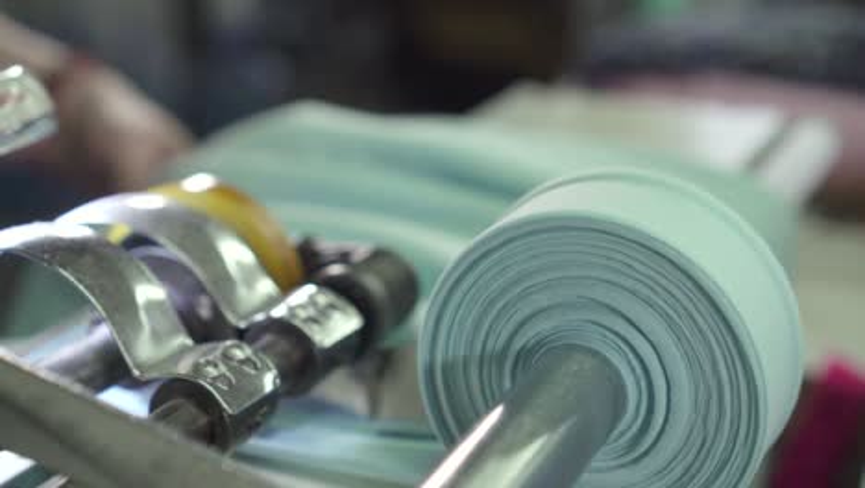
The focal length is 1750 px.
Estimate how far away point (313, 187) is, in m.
0.86
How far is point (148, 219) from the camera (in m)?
0.62
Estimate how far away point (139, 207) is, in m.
0.62
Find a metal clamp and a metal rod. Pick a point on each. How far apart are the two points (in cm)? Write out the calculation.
Metal clamp: pixel (193, 248), depth: about 61.7 cm
Metal rod: pixel (89, 361), depth: about 59.3 cm
Gap in the image plane: about 5.0 cm
Depth gap = 61.7 - 59.3 = 2.4 cm
Straight-line distance = sqrt(gap in the image plane^2 + depth gap^2) = sqrt(5.0^2 + 2.4^2) = 5.5 cm
